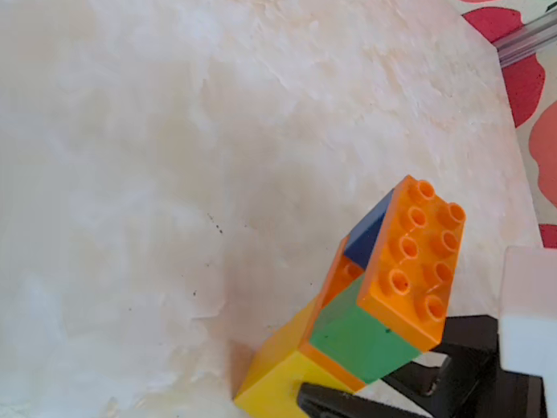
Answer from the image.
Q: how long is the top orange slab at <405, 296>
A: 5.4 centimetres.
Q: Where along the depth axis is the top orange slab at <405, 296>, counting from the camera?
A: 17.9 centimetres.
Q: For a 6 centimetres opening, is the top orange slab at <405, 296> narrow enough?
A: Yes.
